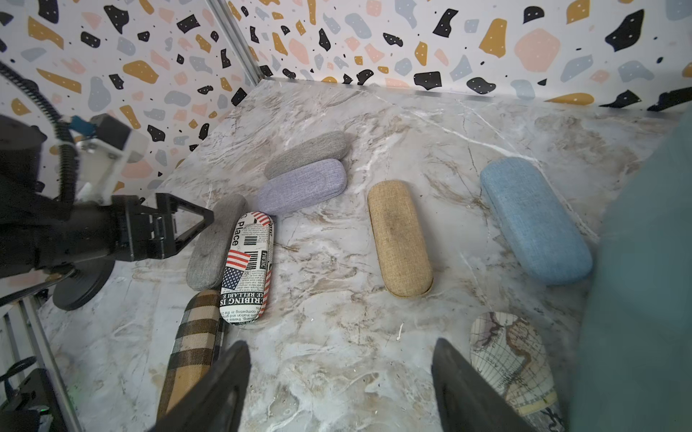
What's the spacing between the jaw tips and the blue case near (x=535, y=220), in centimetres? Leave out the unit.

27

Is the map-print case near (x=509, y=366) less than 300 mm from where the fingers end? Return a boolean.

True

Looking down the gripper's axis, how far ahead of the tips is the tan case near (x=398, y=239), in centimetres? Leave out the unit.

19

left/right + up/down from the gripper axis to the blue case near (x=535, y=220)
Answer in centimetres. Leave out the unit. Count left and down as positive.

-21, 3

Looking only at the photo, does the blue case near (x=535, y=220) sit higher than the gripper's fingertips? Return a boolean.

True

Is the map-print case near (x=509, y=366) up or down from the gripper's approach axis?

down

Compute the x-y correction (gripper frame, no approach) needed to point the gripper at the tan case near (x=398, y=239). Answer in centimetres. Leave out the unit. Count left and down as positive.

-7, 7

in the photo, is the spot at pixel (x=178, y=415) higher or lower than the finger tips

Lower

